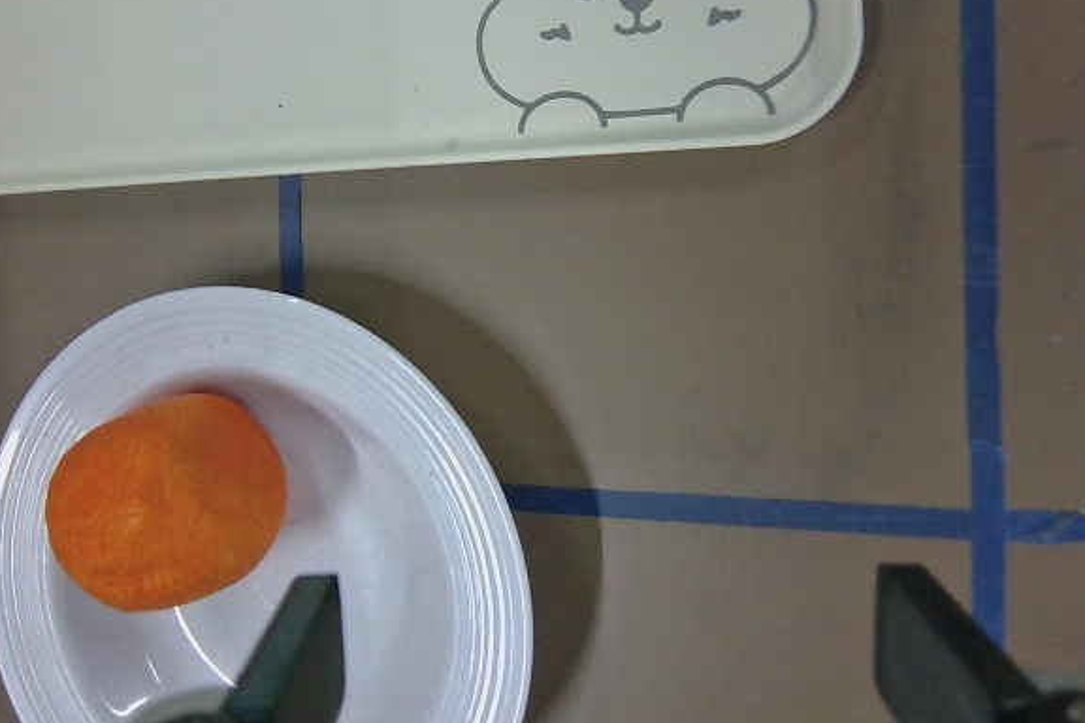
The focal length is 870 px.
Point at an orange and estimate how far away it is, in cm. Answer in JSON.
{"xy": [168, 499], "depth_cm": 27.3}
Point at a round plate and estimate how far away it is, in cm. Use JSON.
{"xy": [398, 509], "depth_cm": 31.2}
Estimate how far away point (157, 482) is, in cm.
27.4
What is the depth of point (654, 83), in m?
0.292
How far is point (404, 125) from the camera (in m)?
0.315
